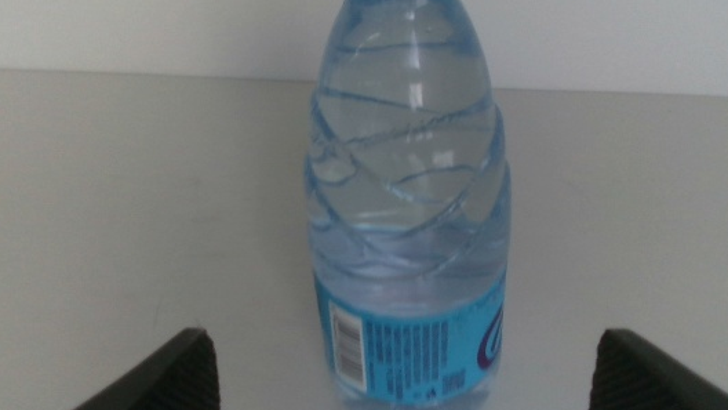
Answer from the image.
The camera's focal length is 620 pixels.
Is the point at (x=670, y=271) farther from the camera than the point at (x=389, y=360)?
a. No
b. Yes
b
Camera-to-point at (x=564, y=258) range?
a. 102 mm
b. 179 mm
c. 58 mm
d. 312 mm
d
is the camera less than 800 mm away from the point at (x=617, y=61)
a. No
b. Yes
b
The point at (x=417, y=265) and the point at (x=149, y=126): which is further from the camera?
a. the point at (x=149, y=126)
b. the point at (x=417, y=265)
a
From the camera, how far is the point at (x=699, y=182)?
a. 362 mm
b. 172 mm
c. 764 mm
a
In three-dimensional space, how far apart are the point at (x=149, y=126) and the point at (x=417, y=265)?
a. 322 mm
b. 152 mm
a
